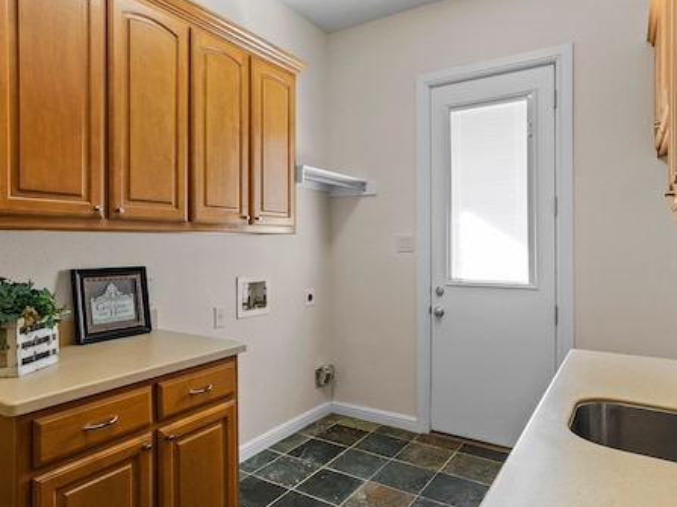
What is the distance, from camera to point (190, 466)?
1.78 metres

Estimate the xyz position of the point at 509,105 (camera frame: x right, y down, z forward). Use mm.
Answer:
(1067, -927, 2890)

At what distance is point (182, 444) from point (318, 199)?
6.83 feet

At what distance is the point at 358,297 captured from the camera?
3.48m

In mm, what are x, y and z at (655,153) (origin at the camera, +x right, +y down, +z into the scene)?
(1674, -530, 2454)

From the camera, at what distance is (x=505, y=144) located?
9.55ft

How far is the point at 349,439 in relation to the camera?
10.3ft

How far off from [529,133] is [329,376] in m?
2.19

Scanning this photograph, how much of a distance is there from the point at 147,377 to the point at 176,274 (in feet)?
2.89

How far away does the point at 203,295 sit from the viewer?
2.58m

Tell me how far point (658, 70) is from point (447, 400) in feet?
7.26

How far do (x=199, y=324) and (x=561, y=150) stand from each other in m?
2.29

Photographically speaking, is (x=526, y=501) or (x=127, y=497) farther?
(x=127, y=497)

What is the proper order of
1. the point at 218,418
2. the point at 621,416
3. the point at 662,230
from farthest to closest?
the point at 662,230 → the point at 218,418 → the point at 621,416

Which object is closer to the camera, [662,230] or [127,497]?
[127,497]

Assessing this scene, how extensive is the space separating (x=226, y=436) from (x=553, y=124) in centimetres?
244

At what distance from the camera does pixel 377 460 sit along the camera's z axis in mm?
2820

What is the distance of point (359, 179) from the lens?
3.35m

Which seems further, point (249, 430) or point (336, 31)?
point (336, 31)

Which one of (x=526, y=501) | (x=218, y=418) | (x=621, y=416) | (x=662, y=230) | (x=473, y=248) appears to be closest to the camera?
(x=526, y=501)

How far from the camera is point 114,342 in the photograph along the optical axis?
2.01 m

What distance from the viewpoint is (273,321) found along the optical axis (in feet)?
10.1

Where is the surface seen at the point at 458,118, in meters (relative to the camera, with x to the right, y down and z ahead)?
(0.79, -0.89, 3.07)
